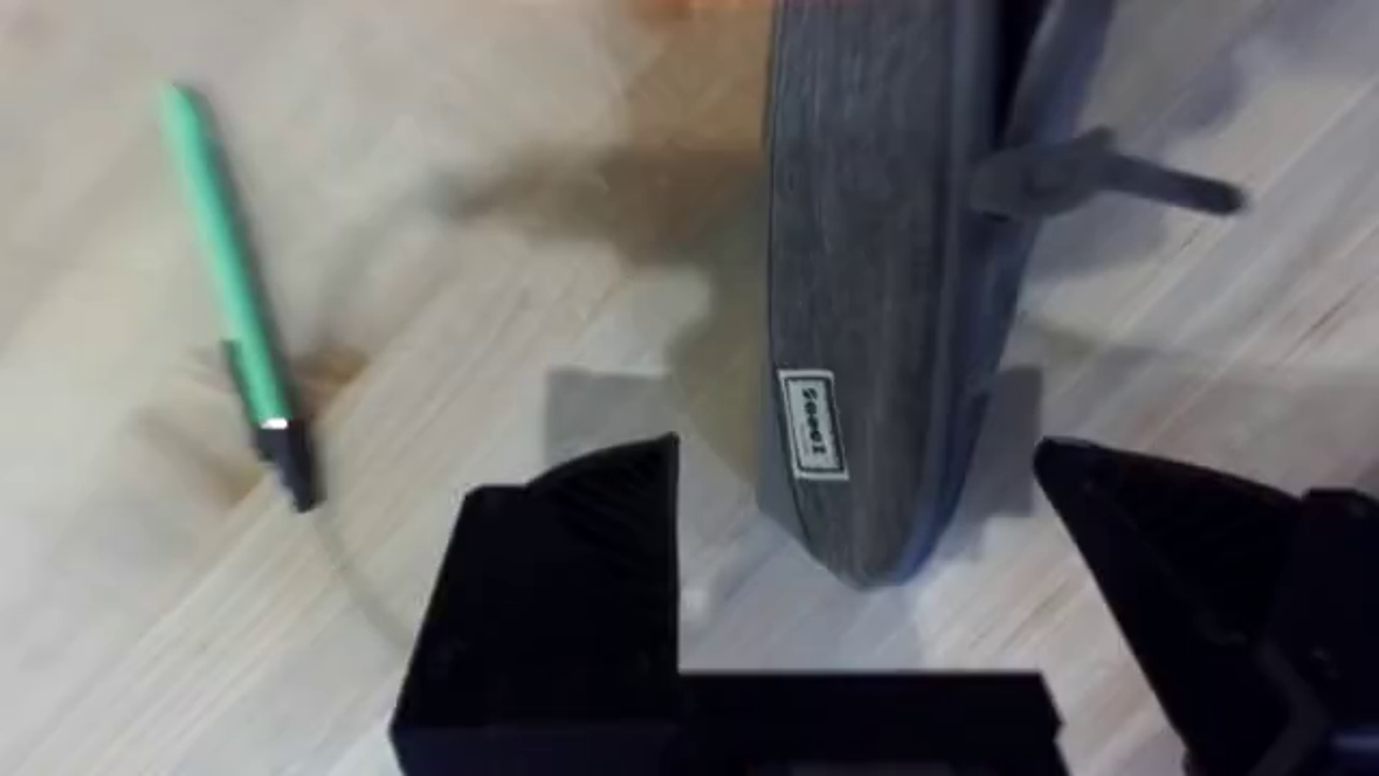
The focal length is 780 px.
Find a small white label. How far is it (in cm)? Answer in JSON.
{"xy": [806, 384], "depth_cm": 24.3}
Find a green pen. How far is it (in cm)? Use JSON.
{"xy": [281, 432], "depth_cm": 27.1}
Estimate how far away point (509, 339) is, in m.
0.280
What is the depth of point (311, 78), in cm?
26.1
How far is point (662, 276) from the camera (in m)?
0.280
